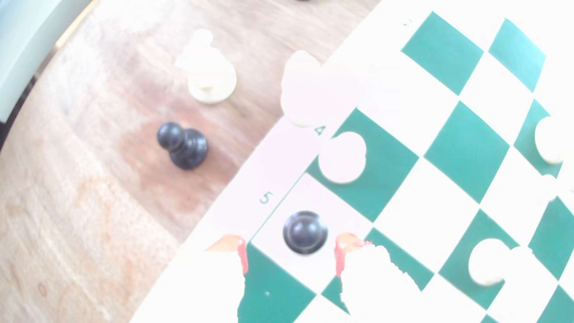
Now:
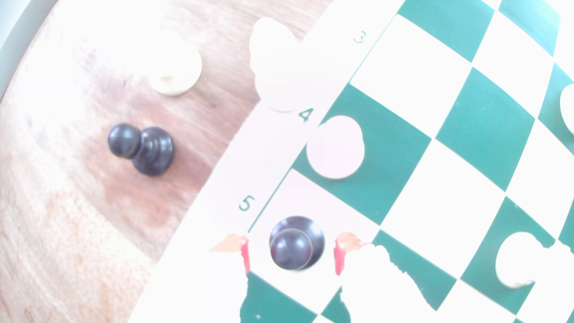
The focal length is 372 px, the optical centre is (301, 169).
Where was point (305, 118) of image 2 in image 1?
[319, 133]
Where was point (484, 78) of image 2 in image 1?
[468, 110]
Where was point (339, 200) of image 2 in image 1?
[341, 201]
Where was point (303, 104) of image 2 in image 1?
[318, 120]
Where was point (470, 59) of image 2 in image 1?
[457, 93]
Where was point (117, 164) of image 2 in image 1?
[153, 157]
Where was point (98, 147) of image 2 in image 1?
[136, 140]
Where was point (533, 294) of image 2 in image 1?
[502, 292]
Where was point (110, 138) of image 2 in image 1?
[160, 133]
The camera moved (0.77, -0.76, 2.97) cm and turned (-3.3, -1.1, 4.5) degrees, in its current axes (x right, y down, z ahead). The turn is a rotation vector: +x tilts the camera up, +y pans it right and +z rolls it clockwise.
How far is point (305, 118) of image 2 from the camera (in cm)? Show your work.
Match in image 1: (319, 133)
Lens distortion: small
With the camera's turn undone = (319, 133) rotated by (3.3, 1.1, -4.5) degrees = (323, 110)
Shift in x = 323 − 305 = 18 px
Pixels from centre = 323 − 301 = 22 px
Depth = (focal length × move right − pixels from centre × move ahead) ÷ shift = (372 × 0.77 − 22 × 2.97) ÷ 18 = (286.44 − 65.34) ÷ 18 = 221.1 ÷ 18 = 12.3 cm
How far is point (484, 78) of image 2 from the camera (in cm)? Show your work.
Match in image 1: (468, 110)
Lens distortion: too large to triangulate
Estimated depth ≈ 12.6 cm
